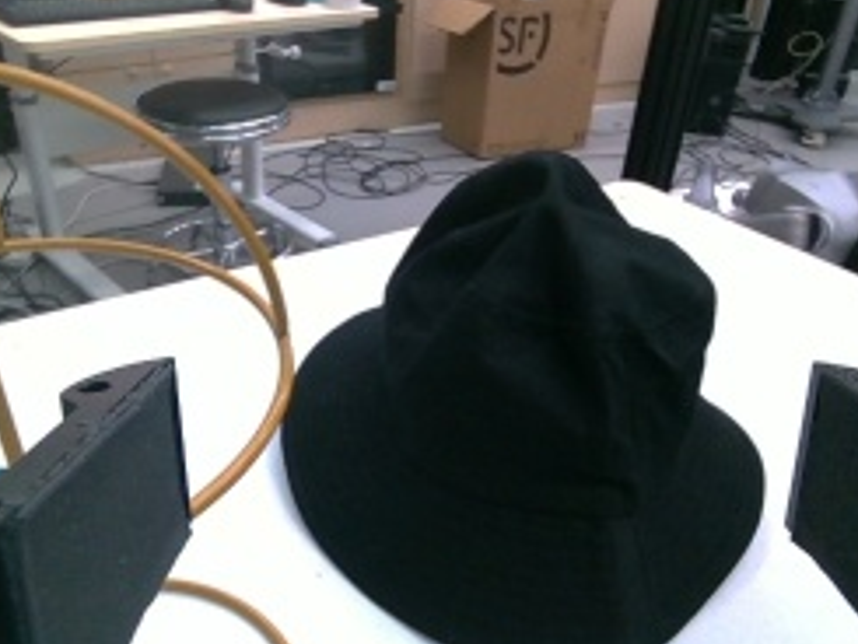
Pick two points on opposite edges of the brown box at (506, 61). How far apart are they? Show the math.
Real size ≈ 56.0 cm
Opposite edges: (446, 61), (600, 61)
Size in the image = 600 - 446 = 154 px
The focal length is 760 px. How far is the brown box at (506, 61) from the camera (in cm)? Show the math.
Depth = focal length × real size / size in the image = 760 × 56.0 / 154 = 276.4 cm
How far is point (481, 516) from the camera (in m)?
0.349
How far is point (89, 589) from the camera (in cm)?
6.9
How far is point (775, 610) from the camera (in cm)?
37.0
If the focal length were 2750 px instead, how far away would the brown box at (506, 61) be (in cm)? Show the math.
Depth = focal length × real size / size in the image = 2750 × 56.0 / 154 = 1000.0 cm
